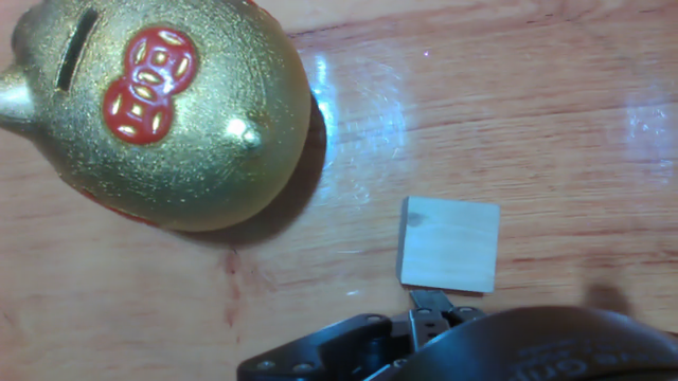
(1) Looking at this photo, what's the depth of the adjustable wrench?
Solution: I can't find the adjustable wrench in this picture.
(2) Estimate depth: the spot at x=656, y=59.
Solution: About 31.2 cm
(3) Where in the image can you see a cube?
Solution: x=448, y=246
(4) Give me the direct distance from the spot at x=34, y=351 to the spot at x=47, y=21.
Solution: About 22.3 cm
(5) what is distance of the piggy bank seen at x=159, y=116 to the camera
Solution: About 19.8 cm
